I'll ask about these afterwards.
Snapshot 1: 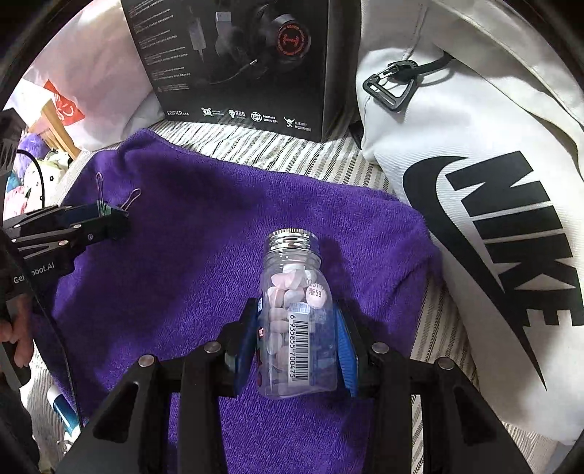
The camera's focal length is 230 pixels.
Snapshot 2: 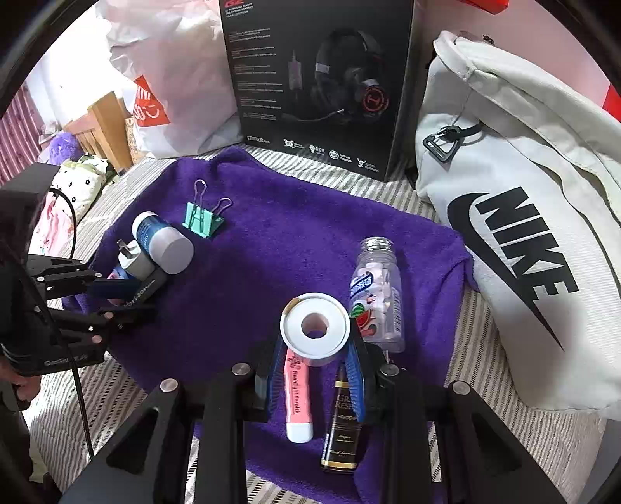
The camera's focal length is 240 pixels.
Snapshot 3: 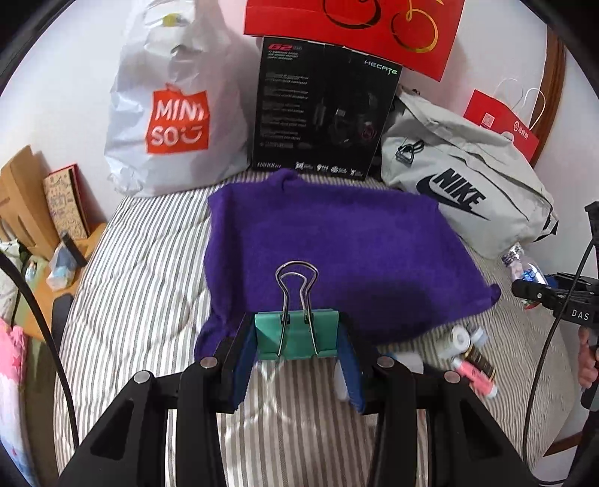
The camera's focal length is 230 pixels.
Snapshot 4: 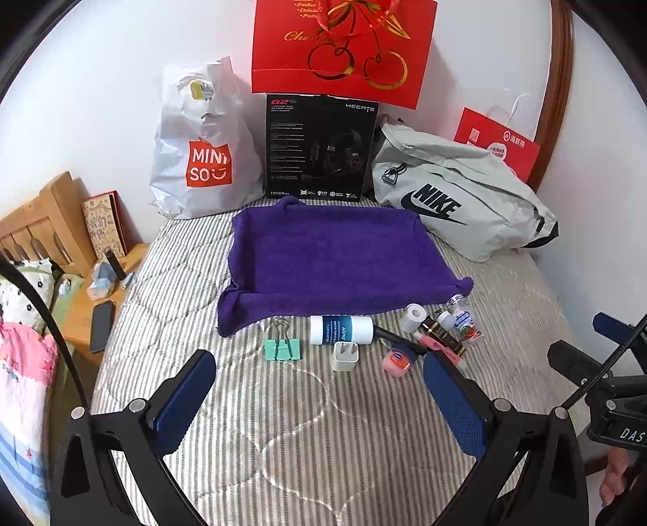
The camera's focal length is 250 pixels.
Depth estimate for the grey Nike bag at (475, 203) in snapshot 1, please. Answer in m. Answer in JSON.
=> {"estimate_m": 0.077}
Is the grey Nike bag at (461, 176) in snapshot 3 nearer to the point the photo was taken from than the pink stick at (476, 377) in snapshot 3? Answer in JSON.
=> {"estimate": false}
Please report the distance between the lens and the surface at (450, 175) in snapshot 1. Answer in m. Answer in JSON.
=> {"estimate_m": 0.087}
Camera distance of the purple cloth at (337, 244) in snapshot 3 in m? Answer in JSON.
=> {"estimate_m": 0.282}
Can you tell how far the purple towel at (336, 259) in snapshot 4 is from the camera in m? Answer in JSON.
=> {"estimate_m": 0.400}
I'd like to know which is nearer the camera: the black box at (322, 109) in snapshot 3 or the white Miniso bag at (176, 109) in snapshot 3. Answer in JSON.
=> {"estimate": "white Miniso bag"}
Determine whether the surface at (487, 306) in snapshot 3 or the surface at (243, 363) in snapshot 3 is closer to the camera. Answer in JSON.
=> {"estimate": "surface at (243, 363) in snapshot 3"}
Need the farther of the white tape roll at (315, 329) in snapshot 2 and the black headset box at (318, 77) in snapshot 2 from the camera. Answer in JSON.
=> {"estimate": "black headset box"}
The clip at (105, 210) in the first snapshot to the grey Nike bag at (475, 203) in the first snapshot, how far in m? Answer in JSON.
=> {"estimate_m": 0.248}
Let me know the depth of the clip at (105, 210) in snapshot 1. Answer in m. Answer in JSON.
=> {"estimate_m": 0.135}
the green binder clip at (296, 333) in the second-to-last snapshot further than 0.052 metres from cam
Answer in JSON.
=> {"estimate": true}
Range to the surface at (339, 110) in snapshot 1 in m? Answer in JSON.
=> {"estimate_m": 0.184}
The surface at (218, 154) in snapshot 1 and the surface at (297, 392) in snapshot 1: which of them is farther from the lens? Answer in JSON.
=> {"estimate": "surface at (218, 154) in snapshot 1"}
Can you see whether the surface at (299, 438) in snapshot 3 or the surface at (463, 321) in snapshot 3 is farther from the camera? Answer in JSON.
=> {"estimate": "surface at (463, 321) in snapshot 3"}
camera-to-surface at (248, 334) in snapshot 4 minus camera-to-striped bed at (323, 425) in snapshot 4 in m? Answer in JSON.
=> {"estimate_m": 0.069}
